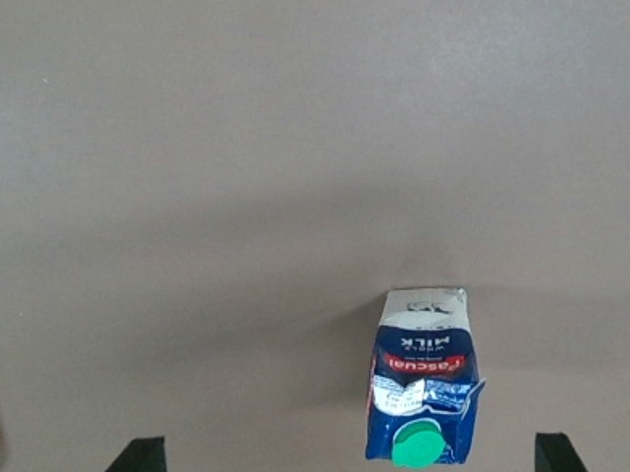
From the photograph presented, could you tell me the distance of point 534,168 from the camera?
21.19 inches

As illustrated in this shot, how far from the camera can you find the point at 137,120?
0.578 meters

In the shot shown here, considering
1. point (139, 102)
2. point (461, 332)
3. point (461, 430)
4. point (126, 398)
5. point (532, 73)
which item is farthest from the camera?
point (126, 398)

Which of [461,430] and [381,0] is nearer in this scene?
[461,430]

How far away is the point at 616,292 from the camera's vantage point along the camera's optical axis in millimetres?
550

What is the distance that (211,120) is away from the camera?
22.39 inches

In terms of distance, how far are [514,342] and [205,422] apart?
1.017 feet

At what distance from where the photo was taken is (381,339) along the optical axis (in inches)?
17.92

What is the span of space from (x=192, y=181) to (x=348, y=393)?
0.248 metres

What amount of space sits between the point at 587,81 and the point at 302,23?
0.833 ft

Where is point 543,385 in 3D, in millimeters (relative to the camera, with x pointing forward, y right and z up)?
(578, 219, -144)

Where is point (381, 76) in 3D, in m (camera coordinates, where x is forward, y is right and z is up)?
(0.540, 0.058, 0.140)

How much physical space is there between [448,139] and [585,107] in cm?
12.4

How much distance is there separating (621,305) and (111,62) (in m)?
0.512

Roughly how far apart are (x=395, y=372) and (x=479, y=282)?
196 mm

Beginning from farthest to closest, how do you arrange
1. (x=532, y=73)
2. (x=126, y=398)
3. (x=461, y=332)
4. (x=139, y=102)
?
(x=126, y=398) > (x=139, y=102) > (x=532, y=73) > (x=461, y=332)

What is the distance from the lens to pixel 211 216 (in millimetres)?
587

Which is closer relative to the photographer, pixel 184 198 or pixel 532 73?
pixel 532 73

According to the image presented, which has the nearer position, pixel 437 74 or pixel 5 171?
pixel 437 74

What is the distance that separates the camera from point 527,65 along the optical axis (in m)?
0.521

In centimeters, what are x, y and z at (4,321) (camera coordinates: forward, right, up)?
(63.5, -29.4, -8.1)

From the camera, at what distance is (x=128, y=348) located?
62.4 cm

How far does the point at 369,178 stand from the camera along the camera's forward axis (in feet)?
1.837
